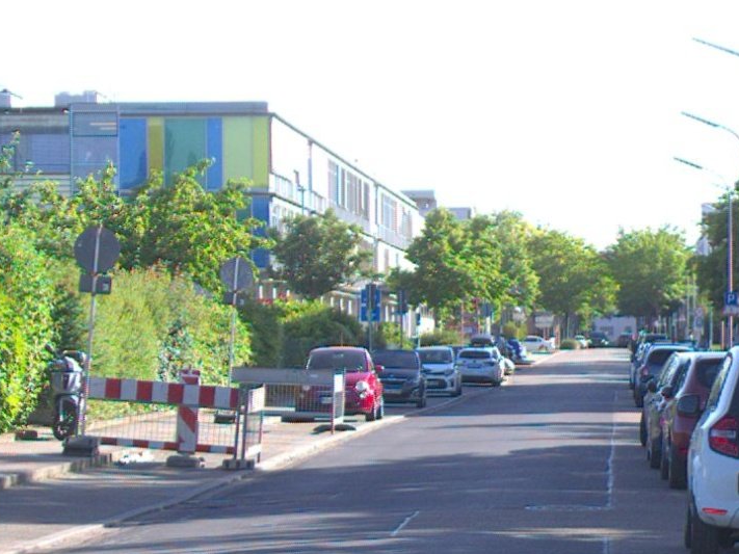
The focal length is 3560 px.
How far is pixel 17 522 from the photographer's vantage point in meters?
31.6

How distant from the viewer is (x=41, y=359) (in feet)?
163

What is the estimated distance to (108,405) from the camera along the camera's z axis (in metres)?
51.0

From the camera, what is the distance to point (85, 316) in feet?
187

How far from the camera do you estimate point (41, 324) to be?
1944 inches

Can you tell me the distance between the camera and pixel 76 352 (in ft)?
172
